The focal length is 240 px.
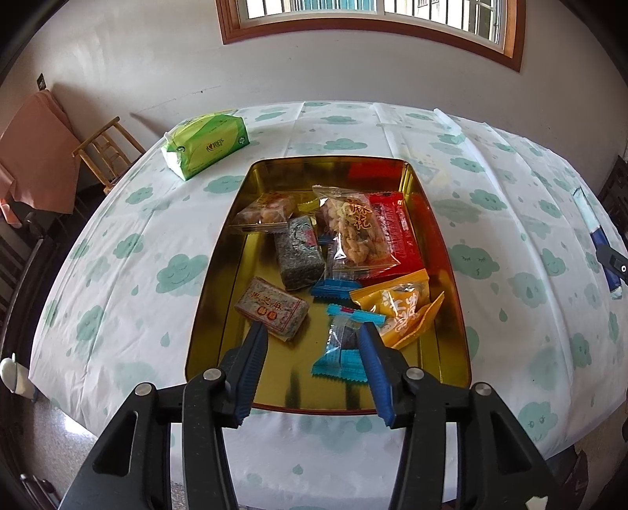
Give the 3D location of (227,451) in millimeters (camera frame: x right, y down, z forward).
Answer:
(-64, 139, 133)

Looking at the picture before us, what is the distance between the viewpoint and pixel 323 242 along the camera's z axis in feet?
0.692

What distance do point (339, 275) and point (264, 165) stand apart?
15.3 centimetres

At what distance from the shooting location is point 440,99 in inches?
35.25

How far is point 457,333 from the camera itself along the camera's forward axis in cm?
13.3

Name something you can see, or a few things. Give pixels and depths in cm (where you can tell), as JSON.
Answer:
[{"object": "orange packet", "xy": [400, 310], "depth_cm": 15.7}, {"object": "wooden chair", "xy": [108, 150]}, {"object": "green tissue pack", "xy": [206, 142], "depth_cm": 32.0}, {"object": "brown sesame bar", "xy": [272, 308], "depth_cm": 17.3}, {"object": "blue-wrapped dark candy", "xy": [342, 347], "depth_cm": 15.3}, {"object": "gold-lined toffee tin", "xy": [219, 270], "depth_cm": 18.3}]

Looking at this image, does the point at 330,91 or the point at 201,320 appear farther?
the point at 330,91

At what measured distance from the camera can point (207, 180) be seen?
323 millimetres

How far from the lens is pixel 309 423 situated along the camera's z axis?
0.147 metres

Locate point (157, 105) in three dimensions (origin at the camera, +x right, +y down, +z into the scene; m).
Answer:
(-0.960, -0.994, 1.005)

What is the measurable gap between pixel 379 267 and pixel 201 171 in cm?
31.9

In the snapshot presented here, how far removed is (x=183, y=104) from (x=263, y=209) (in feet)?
4.641

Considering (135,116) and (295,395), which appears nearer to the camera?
(295,395)

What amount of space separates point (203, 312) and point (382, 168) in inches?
8.99

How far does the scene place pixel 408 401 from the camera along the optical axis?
6.5 centimetres

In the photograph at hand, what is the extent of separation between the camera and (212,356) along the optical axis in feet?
0.528

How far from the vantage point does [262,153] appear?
1.164 ft

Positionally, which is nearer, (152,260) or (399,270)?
(399,270)
